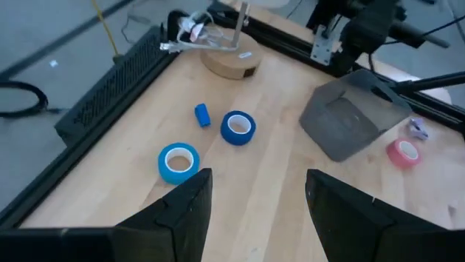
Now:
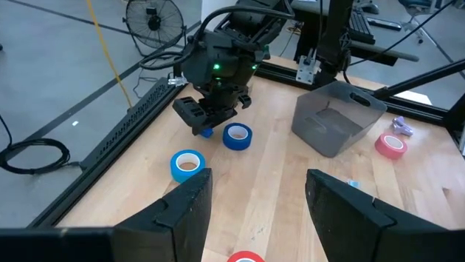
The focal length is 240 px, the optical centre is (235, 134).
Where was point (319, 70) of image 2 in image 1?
[339, 50]
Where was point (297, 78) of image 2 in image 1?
[312, 56]
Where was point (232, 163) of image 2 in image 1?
[229, 161]
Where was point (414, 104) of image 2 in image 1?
[436, 103]
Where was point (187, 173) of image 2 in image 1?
[179, 175]
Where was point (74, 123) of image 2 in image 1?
[53, 63]
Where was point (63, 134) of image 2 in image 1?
[40, 76]
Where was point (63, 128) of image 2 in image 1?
[39, 68]
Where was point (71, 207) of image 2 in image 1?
[33, 210]
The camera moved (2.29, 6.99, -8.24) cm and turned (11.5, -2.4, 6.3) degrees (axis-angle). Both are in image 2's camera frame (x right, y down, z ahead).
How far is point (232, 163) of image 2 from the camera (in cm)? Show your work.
Same point in image 1: (229, 161)
Lens distortion: small
Without the rotation = (229, 161) rotated by (-11.5, 2.4, -6.3) degrees = (245, 211)
Shift in y = 211 - 163 = 48 px
Pixels from centre = 211 - 134 = 77 px
Depth = (focal length * move down - pixels from centre * move ahead) / shift = (240 * 6.99 - 77 * (-8.24)) / 48 = (1677.6 - (-634.48)) / 48 = 2312.08 / 48 = 48.2 cm
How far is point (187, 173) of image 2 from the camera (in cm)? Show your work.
Same point in image 1: (179, 175)
Lens distortion: small
Without the rotation = (179, 175) rotated by (-11.5, 2.4, -6.3) degrees = (194, 232)
Shift in y = 232 - 173 = 59 px
Pixels from centre = 232 - 134 = 98 px
Depth = (focal length * move down - pixels from centre * move ahead) / shift = (240 * 6.99 - 98 * (-8.24)) / 59 = (1677.6 - (-807.52)) / 59 = 2485.12 / 59 = 42.1 cm
